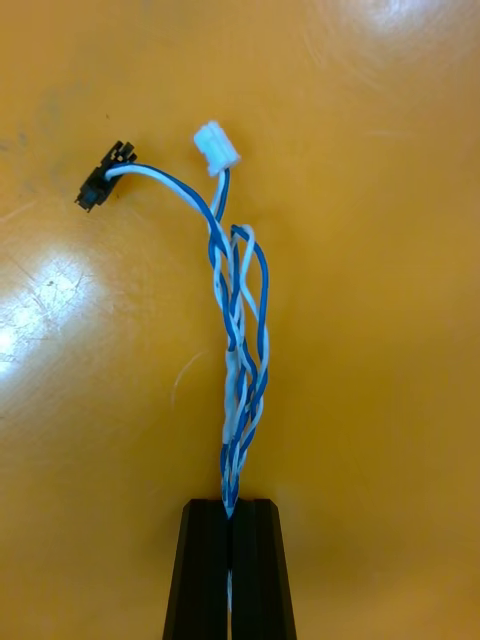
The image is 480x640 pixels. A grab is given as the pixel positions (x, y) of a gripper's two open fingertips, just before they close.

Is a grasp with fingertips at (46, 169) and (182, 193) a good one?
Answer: No

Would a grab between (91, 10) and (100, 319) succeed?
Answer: Yes

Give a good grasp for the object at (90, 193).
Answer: [[128, 308], [146, 36]]

